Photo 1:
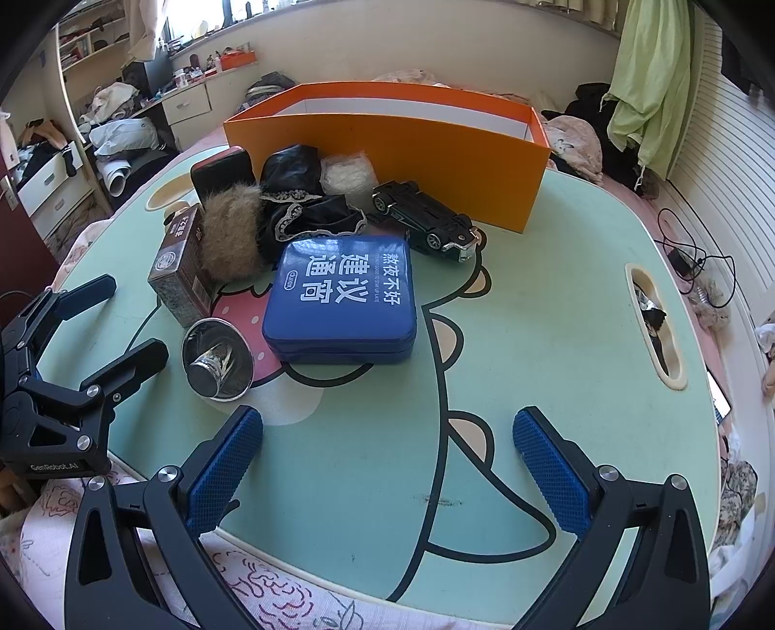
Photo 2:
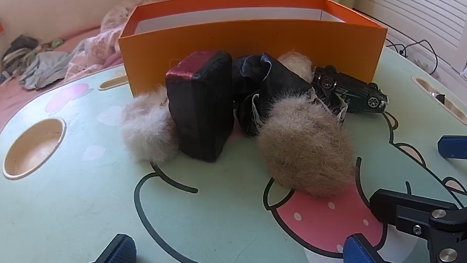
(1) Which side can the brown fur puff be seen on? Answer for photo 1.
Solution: Left.
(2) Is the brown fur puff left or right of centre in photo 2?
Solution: Right.
